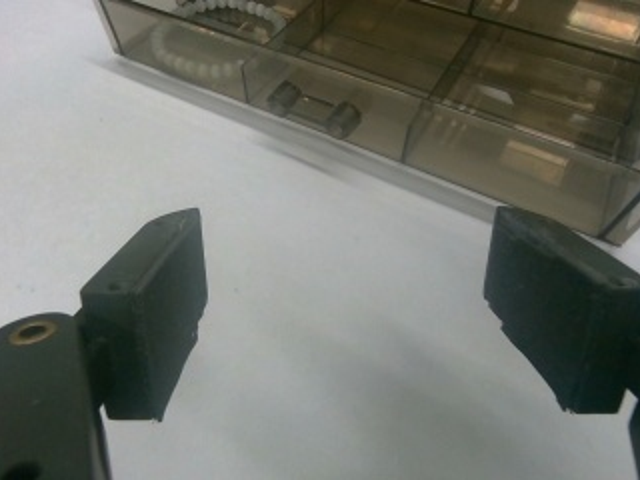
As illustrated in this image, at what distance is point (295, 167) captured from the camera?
17.1cm

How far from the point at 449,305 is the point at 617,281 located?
71mm

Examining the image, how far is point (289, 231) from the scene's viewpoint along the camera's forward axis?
154mm

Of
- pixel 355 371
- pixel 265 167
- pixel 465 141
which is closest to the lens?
pixel 355 371

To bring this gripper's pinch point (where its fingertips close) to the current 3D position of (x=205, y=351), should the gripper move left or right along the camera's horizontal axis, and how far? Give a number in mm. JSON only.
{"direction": "left", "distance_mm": 42}

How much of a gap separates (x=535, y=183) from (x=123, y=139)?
0.527 feet

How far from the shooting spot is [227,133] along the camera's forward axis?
182 mm

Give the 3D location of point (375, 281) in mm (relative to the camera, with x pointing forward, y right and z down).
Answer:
(144, 18, 13)

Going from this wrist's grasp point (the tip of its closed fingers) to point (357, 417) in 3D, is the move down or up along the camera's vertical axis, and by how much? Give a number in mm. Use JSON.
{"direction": "down", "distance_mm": 43}

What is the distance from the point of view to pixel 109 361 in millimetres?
68

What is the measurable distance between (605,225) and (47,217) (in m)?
0.194

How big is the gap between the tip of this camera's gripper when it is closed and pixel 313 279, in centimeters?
3.4

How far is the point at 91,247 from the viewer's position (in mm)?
150

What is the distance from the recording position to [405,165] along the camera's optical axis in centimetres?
17.0

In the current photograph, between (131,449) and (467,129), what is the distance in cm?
14.0

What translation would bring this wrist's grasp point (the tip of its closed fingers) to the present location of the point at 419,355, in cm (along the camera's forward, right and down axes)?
(1.8, 2.2, 2.8)

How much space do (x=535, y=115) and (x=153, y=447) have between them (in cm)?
18.9

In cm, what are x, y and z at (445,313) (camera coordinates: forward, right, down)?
(13.8, 3.9, 2.3)

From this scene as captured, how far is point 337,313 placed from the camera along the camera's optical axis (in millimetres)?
137

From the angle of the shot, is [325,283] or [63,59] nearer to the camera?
[325,283]

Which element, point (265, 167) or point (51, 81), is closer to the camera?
point (265, 167)

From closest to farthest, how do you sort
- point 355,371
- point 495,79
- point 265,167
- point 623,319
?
point 623,319 < point 355,371 < point 265,167 < point 495,79

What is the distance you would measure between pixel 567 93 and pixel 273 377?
17.6 centimetres

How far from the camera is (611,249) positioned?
151mm

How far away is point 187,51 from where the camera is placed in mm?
181

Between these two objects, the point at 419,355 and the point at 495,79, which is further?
the point at 495,79

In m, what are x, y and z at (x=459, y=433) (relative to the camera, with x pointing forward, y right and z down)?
(0.118, 0.038, 0.052)
